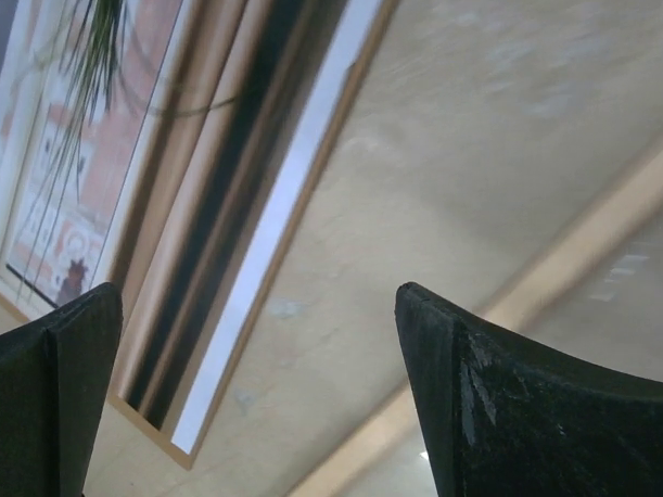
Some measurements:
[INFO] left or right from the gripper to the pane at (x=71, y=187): left
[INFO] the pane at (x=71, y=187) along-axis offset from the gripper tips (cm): 18.4
